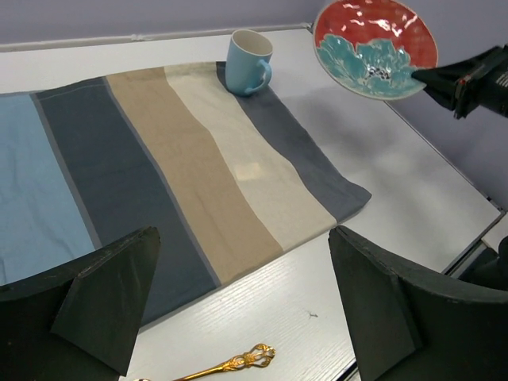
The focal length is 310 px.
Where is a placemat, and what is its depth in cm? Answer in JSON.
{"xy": [117, 154], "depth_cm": 45.1}
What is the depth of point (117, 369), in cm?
10.5
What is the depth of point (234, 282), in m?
0.406
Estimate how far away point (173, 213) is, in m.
0.426
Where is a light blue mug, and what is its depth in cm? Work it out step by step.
Pixel: (249, 55)
Edge pixels: (247, 95), (250, 30)
Apparent size = √((250 − 247)² + (95 − 30)²) = 65 px
Real size ≈ 11.8 cm
Depth = focal length × real size / apparent size = 310 × 11.8 / 65 = 56.3 cm
